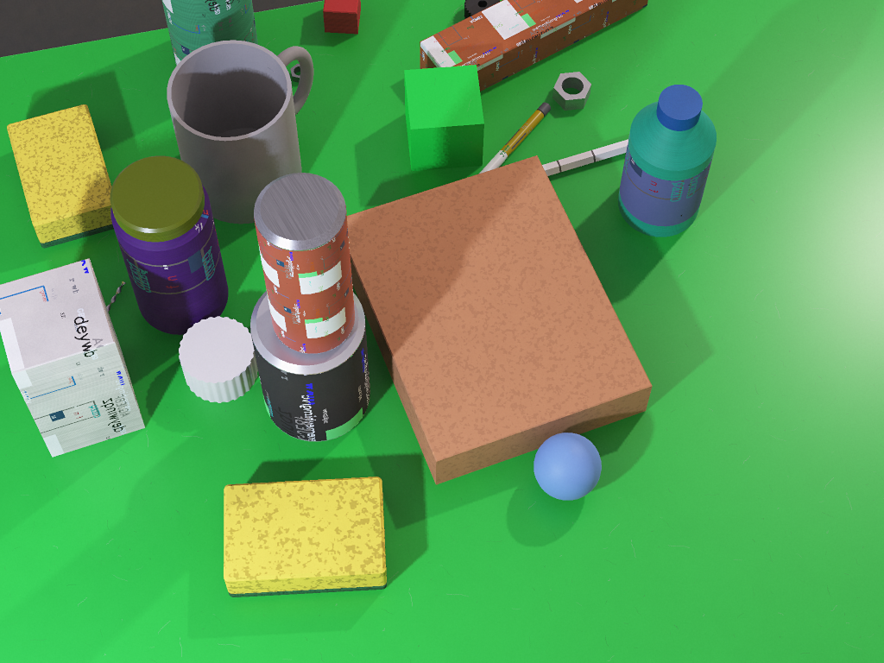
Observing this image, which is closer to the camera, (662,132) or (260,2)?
(662,132)

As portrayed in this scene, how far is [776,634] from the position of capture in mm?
1082

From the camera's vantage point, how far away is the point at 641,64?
4.276 ft

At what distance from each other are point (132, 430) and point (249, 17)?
0.329 metres

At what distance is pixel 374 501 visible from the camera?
1088mm

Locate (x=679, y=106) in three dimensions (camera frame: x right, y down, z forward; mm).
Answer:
(162, -153, 1129)

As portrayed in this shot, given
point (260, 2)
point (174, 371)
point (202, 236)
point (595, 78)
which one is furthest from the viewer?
point (260, 2)

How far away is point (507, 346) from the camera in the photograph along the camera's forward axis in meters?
1.137

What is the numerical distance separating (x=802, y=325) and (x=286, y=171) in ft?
1.276

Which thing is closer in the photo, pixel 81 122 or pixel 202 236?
pixel 202 236

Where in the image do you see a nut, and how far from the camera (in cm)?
[575,83], 128.6 cm

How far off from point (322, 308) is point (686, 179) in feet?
1.007

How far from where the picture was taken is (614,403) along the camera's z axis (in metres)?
1.125

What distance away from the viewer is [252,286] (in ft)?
3.953

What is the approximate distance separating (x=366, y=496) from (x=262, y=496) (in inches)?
2.70

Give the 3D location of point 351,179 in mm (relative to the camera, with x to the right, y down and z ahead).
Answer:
(-68, -114, 1250)

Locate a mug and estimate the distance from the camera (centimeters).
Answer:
[237, 106], 124.2 centimeters

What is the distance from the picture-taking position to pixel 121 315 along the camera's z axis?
1.192 metres

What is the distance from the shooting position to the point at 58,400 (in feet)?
3.527
